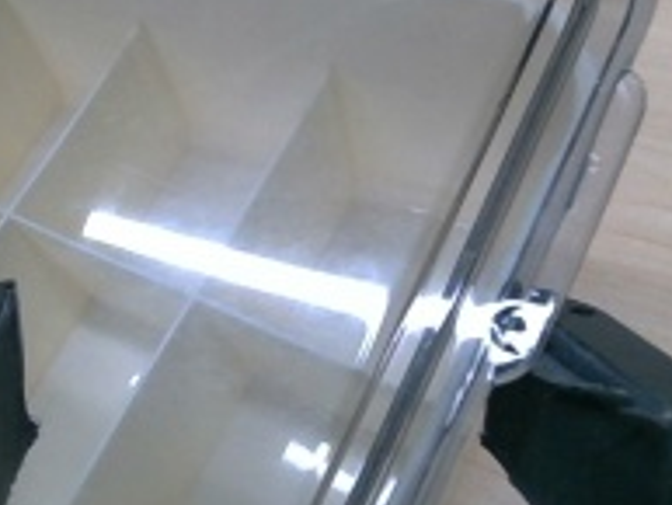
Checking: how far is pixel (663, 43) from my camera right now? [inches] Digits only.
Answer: 8.9
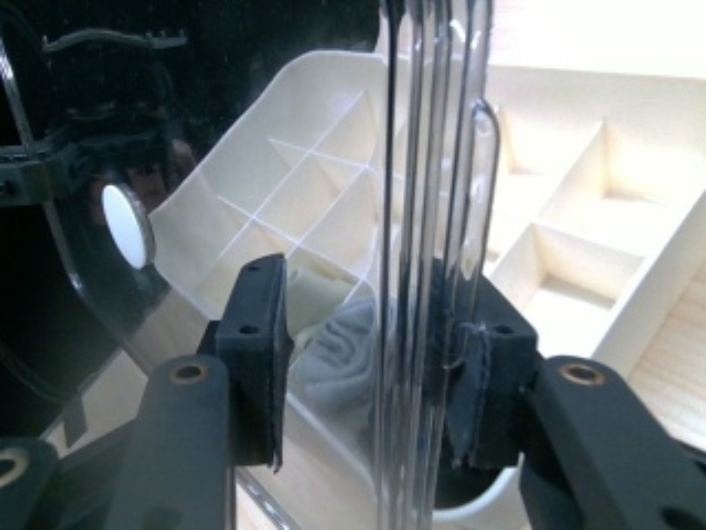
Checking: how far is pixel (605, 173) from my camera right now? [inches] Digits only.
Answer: 10.1
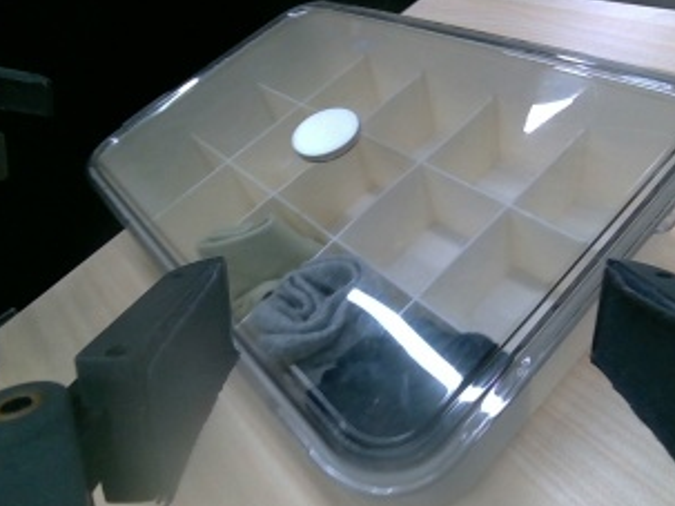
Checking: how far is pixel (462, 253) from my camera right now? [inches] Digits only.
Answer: 8.3
